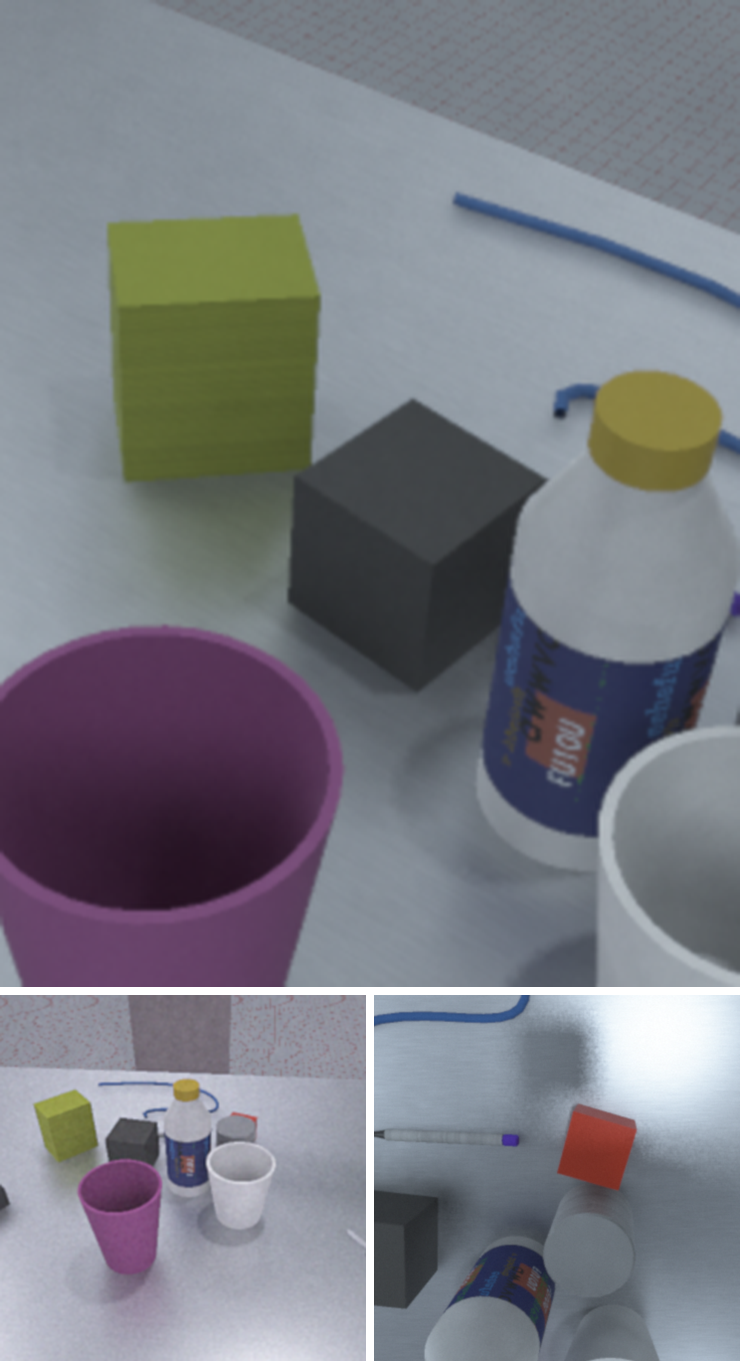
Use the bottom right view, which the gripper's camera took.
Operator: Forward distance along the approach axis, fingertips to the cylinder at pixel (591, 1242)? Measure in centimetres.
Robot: ~16.5 centimetres.
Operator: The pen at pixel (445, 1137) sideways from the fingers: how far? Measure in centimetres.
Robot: Left 9.4 centimetres.
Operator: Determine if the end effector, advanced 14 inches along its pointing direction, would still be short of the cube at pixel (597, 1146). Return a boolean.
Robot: False
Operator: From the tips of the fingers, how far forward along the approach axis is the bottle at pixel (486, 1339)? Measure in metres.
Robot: ~0.121 metres.
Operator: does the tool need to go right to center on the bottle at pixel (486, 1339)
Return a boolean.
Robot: False
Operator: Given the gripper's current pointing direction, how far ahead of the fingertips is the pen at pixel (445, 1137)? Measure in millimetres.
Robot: ~221 millimetres.
